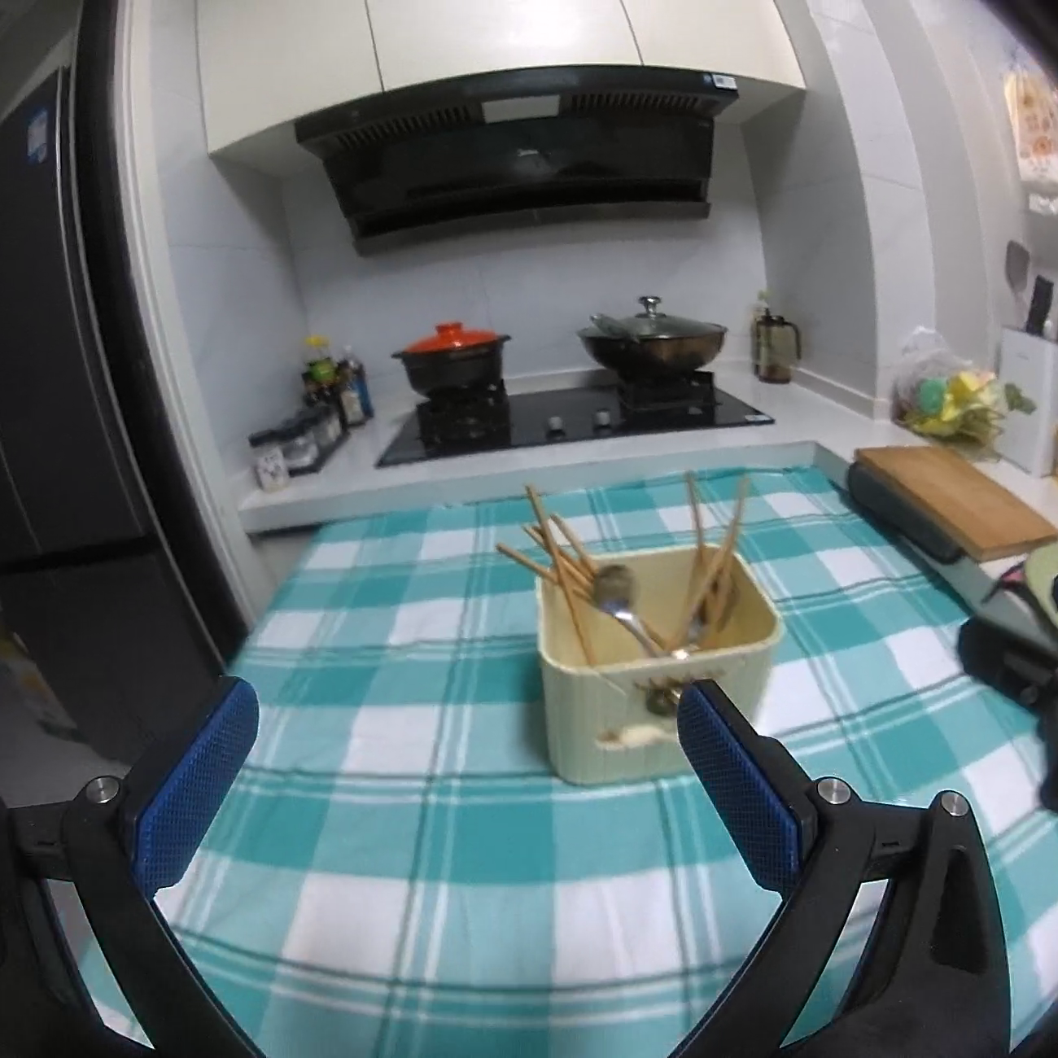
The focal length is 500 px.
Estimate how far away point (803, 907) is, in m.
0.041
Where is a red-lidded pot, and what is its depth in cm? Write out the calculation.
Location: (457, 358)
Edge pixels: (404, 364), (502, 346)
Span in the image = √((502 − 404)² + (364 − 346)²) = 100 px
True span ≈ 20.1 cm
Distance = focal length × true span / span in the image = 500 × 20.1 / 100 = 100.5 cm
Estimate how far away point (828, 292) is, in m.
0.787
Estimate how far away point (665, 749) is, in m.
0.308
